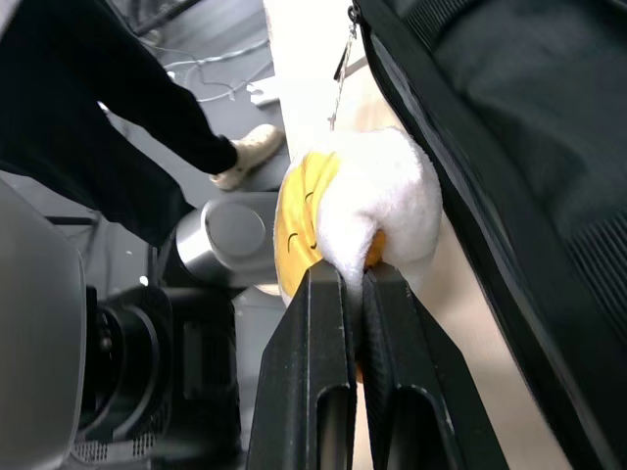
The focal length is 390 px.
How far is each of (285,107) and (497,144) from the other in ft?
0.54

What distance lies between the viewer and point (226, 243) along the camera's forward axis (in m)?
0.32

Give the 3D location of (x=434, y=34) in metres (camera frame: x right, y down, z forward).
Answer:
(0.052, -0.086, 0.162)

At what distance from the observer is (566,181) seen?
0.11 m

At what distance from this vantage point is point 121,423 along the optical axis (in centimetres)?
20.5

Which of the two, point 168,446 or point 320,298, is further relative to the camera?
point 168,446

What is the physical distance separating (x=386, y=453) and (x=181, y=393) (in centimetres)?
18.9

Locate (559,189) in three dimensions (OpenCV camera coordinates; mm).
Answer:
(74, -14, 113)

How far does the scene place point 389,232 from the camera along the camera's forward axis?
0.284 ft

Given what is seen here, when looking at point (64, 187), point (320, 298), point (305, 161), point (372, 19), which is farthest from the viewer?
point (64, 187)

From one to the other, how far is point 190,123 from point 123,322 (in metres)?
0.78

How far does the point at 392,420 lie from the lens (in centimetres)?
6.1

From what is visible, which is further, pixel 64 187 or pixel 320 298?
pixel 64 187

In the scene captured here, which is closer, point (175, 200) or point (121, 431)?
point (121, 431)

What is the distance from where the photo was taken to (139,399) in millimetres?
209

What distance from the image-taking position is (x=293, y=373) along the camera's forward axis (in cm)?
6.1

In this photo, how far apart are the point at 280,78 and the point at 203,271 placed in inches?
6.45

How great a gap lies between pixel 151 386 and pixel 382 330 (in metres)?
0.19

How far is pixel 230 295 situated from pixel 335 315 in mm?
279

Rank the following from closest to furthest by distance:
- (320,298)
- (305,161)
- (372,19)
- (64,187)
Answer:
(320,298) → (305,161) → (372,19) → (64,187)

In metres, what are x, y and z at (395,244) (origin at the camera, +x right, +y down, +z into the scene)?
(0.019, 0.002, 0.088)

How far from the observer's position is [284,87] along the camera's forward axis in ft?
0.87

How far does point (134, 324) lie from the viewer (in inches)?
8.87
